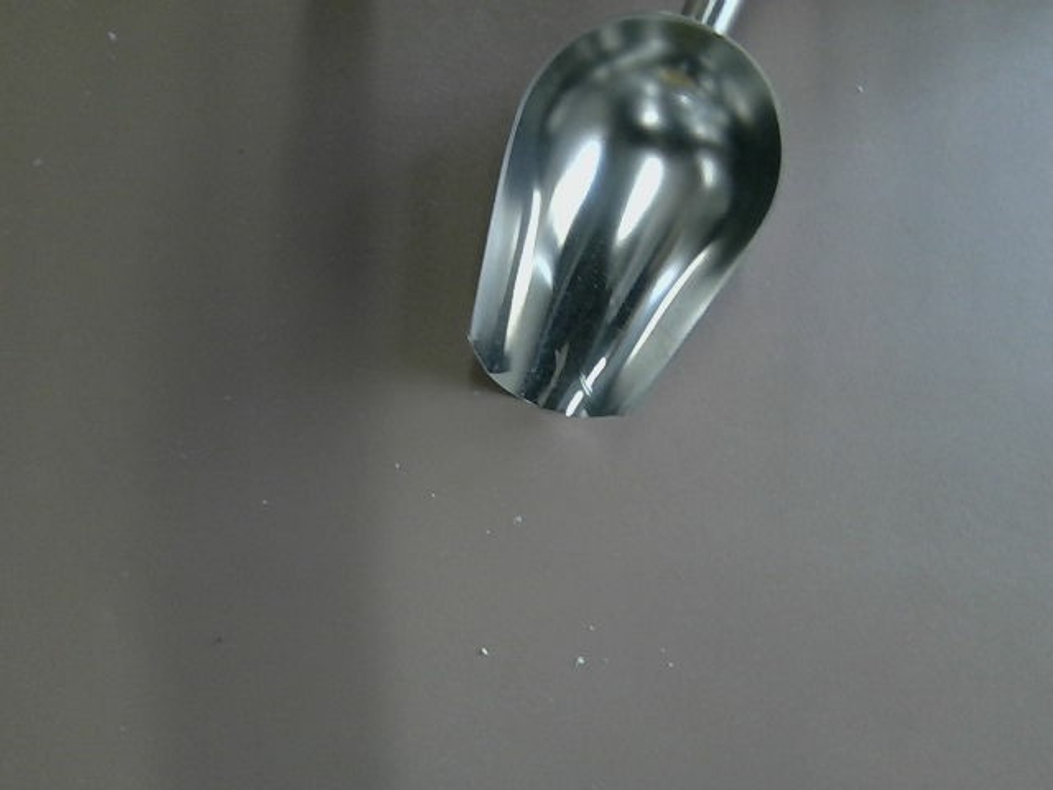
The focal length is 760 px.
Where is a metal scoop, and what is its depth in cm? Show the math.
Pixel: (642, 168)
Edge pixels: (504, 164), (749, 236)
Apparent span = √((749 − 504)² + (236 − 164)²) = 255 px
Real span ≈ 9.3 cm
Distance from the camera = focal length × real span ÷ apparent span = 760 × 9.3 ÷ 255 = 27.7 cm
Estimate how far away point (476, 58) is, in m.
0.306
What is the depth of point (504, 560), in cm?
31.0
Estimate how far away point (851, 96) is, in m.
0.315
